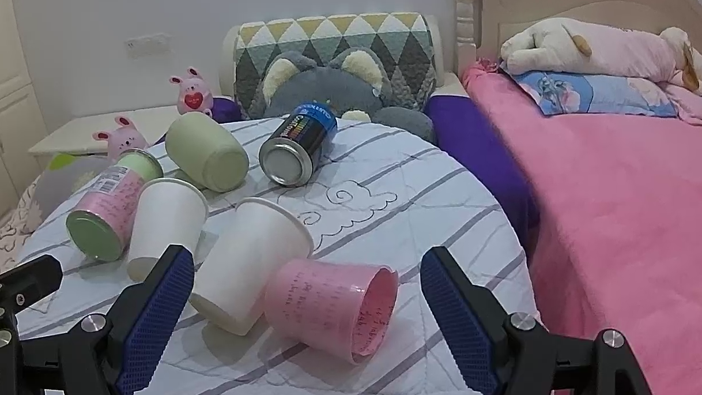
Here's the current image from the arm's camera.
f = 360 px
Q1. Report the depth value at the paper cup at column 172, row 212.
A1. 11.5 inches.

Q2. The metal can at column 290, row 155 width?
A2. 2.3 inches.

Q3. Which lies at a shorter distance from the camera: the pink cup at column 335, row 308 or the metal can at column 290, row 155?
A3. The pink cup.

